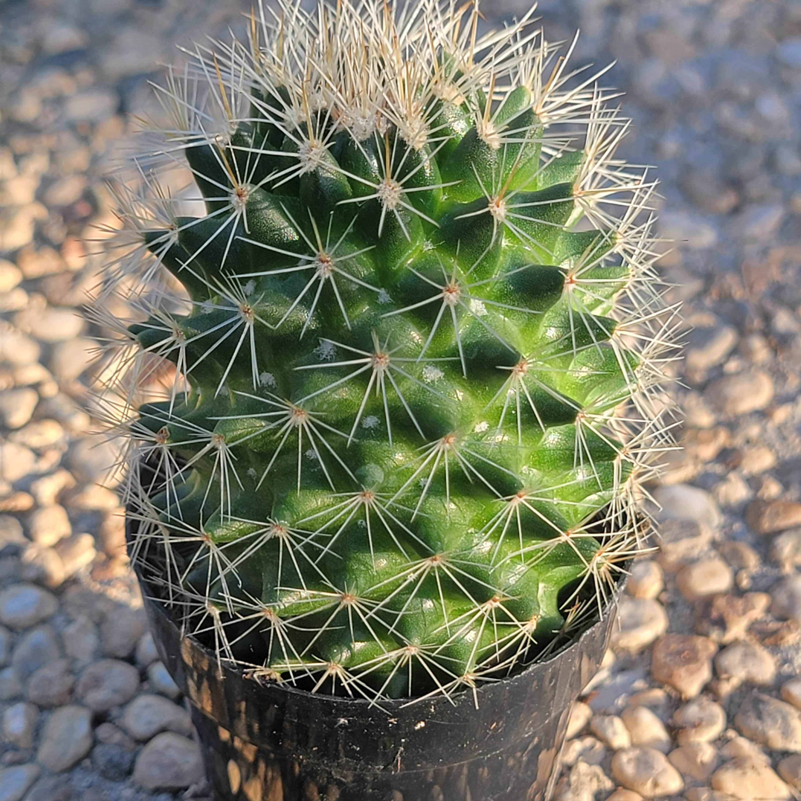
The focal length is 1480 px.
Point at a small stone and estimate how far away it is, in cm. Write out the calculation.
Position in the image: (731, 616)
Opposite edges: (696, 630), (770, 598)
Size in pixels = sqrt((770 - 696)**2 + (630 - 598)**2) = 81 px
Actual size ~ 1.4 cm
Depth = focal length * actual size / size in pixels = 1480 * 1.4 / 81 = 25.6 cm
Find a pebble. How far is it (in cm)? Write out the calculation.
Position in the image: (156, 718)
Opposite edges: (124, 715), (191, 722)
Size in pixels = sqrt((191 - 124)**2 + (722 - 715)**2) = 67 px
Actual size ~ 1.1 cm
Depth = focal length * actual size / size in pixels = 1480 * 1.1 / 67 = 24.3 cm
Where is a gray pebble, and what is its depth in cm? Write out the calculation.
Position in the image: (65, 738)
Opposite edges: (48, 770), (82, 706)
Size in pixels = sqrt((82 - 48)**2 + (770 - 706)**2) = 72 px
Actual size ~ 1.2 cm
Depth = focal length * actual size / size in pixels = 1480 * 1.2 / 72 = 24.7 cm
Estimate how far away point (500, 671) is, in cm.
19.9
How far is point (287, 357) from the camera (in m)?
0.184
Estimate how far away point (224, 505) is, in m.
0.191
